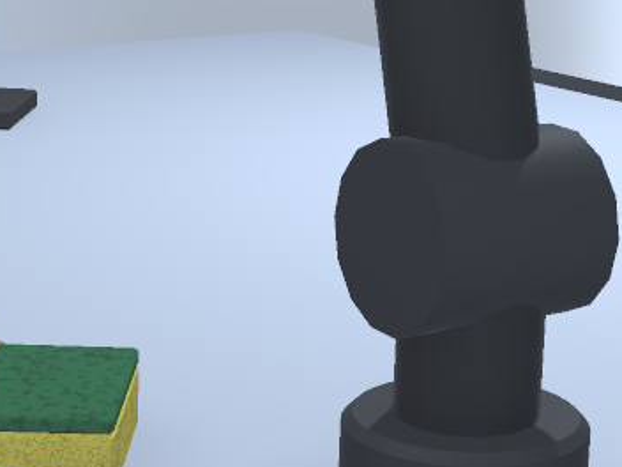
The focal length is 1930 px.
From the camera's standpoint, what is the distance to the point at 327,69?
5.590ft

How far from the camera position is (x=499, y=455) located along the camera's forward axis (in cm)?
68.9

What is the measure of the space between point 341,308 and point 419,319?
304mm

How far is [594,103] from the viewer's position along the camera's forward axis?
1.59 meters

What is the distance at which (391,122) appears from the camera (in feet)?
2.33

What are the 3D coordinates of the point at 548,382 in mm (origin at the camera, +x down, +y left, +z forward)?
(68, -108, 877)

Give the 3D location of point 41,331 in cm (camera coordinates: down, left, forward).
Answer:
(4.6, 12.7, 93.4)

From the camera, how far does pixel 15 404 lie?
73.4 cm

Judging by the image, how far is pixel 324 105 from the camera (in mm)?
1536

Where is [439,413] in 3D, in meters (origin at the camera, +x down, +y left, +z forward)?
(0.065, -0.047, 0.705)

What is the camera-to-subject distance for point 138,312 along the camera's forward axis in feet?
3.18

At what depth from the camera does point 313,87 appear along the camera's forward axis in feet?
5.29

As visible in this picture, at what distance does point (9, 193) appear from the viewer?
1.21 meters
